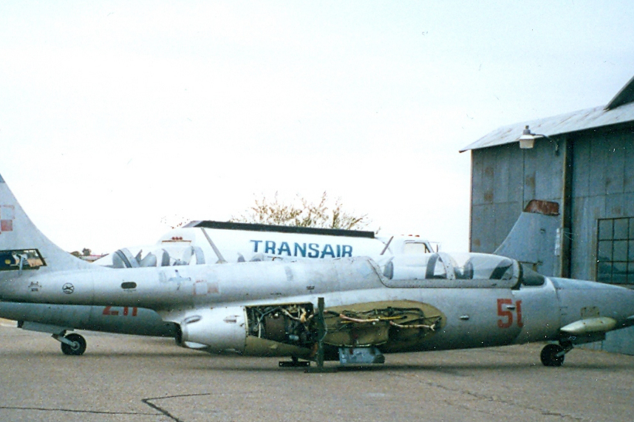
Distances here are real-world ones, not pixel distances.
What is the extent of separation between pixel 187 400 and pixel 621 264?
1209 centimetres

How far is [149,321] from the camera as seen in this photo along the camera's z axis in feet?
50.1

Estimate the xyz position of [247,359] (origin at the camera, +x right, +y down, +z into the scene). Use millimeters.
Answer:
(-1334, 2838, 15092)

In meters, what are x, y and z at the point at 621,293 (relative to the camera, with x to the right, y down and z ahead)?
(5.58, 1.52, 14.77)

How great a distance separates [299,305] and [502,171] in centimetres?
1081

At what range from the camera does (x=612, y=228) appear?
18285 mm

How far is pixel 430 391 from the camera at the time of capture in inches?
418

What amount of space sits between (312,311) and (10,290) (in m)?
5.43

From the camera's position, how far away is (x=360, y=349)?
1296cm

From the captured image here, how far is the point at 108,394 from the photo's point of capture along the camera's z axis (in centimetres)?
956

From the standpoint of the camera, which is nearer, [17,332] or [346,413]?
[346,413]

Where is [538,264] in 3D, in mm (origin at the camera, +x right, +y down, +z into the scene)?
(5142, 1261, 18687)

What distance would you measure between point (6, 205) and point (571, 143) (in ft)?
42.7

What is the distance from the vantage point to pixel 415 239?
880 inches

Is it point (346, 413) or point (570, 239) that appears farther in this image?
point (570, 239)

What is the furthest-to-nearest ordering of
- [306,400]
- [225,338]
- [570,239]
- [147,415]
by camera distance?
[570,239], [225,338], [306,400], [147,415]

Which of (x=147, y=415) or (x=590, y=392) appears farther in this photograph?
(x=590, y=392)

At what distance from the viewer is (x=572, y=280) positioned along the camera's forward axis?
48.8 feet

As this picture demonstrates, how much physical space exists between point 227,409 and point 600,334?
27.5 feet

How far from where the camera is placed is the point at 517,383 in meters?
11.7

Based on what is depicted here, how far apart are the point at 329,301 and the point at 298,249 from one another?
7798 millimetres

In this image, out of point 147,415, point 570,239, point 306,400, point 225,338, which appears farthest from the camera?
point 570,239

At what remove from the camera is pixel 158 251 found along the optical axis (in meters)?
16.0
